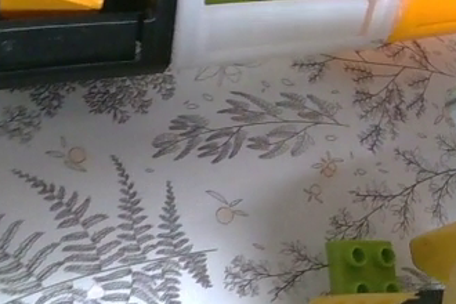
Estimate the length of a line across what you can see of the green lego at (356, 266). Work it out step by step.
True span ≈ 3.1 cm
Edges: (328, 267), (394, 265)
Span in the image = √((394 − 328)² + (267 − 265)²) = 66 px
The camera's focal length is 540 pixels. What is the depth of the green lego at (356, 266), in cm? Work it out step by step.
Depth = focal length × true span ÷ span in the image = 540 × 3.1 ÷ 66 = 25.4 cm
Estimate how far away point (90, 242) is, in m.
0.227
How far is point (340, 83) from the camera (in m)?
0.299
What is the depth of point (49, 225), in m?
0.225
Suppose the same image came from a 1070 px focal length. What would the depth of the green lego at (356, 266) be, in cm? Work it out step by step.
Depth = focal length × true span ÷ span in the image = 1070 × 3.1 ÷ 66 = 50.3 cm
